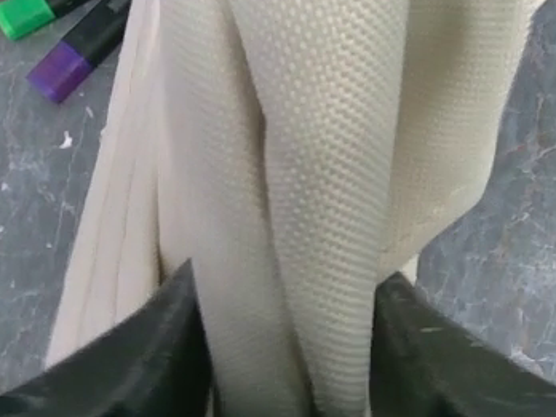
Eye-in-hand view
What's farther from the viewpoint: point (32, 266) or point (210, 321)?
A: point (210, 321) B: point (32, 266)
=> B: point (32, 266)
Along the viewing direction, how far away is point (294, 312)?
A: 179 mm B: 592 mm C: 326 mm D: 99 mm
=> D: 99 mm
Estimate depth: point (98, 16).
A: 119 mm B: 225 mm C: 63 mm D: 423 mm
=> D: 423 mm
